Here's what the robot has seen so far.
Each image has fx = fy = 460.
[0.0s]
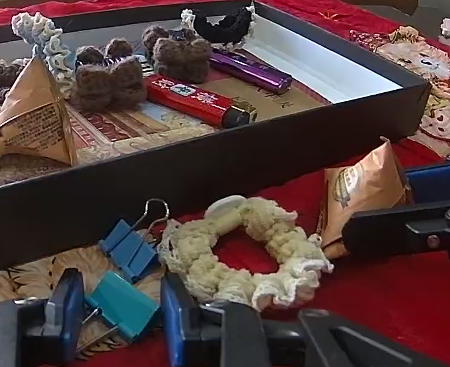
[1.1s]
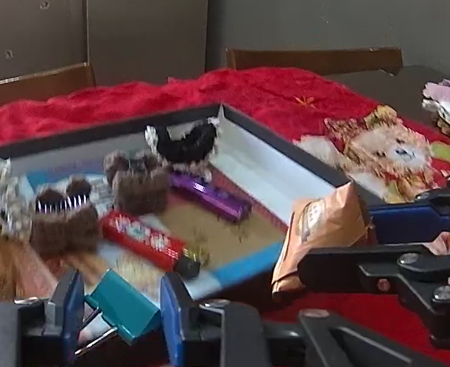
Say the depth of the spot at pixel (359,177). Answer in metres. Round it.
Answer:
around 0.43 metres
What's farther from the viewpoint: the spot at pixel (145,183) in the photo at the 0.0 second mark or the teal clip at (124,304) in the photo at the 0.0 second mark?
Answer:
the spot at pixel (145,183) in the photo at the 0.0 second mark
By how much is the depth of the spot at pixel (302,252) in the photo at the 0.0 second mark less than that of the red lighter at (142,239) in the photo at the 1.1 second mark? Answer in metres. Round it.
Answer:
0.10 metres
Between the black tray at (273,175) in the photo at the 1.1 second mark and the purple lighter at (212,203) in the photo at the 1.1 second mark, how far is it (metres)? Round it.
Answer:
around 0.09 metres
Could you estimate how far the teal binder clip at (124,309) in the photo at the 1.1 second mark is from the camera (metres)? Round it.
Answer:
around 0.14 metres
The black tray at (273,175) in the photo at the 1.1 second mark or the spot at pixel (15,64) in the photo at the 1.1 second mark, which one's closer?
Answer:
the black tray at (273,175) in the photo at the 1.1 second mark
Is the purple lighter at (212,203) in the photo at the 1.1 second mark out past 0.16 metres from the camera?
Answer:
yep
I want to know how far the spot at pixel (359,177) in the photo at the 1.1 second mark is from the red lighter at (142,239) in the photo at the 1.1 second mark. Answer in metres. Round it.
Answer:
around 0.24 metres
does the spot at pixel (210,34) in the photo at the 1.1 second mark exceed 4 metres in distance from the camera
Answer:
nope
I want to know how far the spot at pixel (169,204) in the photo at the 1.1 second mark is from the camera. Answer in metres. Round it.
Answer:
around 0.35 metres
